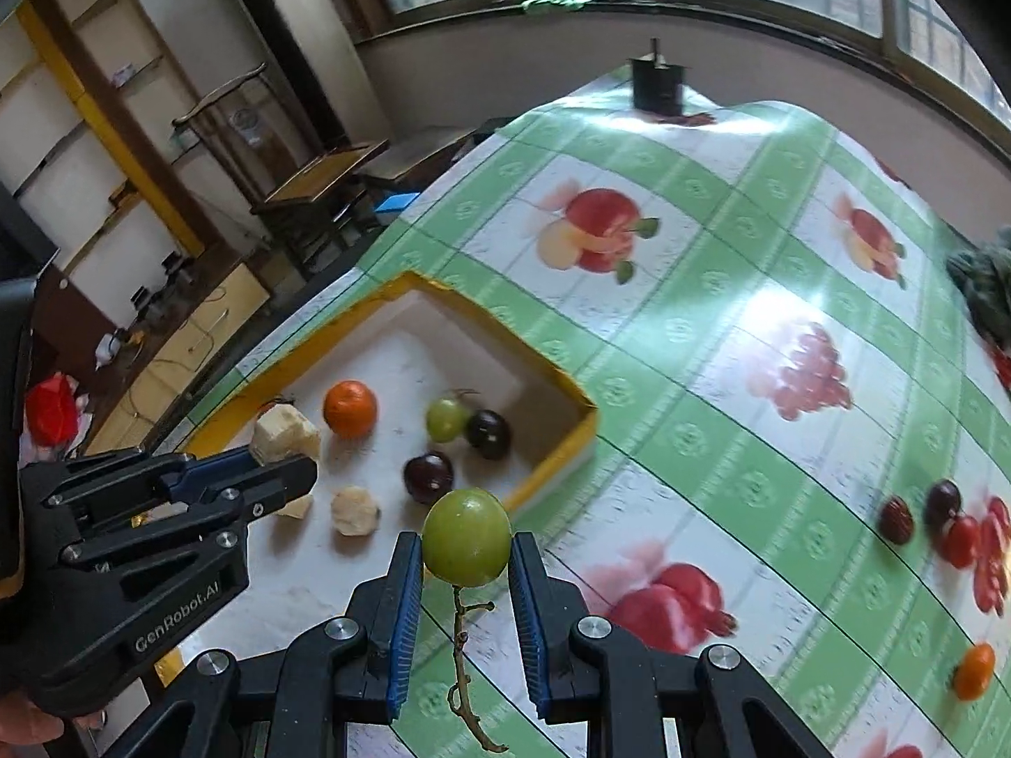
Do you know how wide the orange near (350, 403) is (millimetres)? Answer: 34 millimetres.
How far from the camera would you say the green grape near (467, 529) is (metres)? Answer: 0.113 metres.
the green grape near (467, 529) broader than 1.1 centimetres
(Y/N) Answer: Y.
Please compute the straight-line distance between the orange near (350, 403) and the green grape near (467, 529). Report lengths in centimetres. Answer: 16.6 centimetres.
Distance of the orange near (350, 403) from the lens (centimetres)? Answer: 25.8 centimetres.
